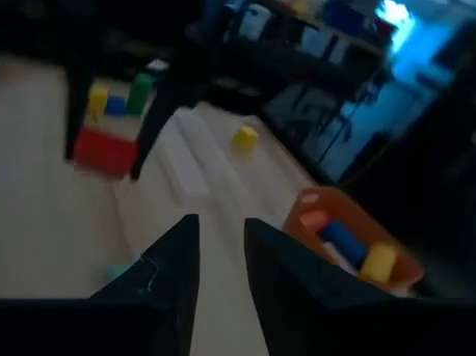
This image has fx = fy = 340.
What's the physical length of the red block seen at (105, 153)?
3.1 centimetres

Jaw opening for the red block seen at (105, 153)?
1.9 centimetres

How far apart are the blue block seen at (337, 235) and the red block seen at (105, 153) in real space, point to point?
37.2 centimetres

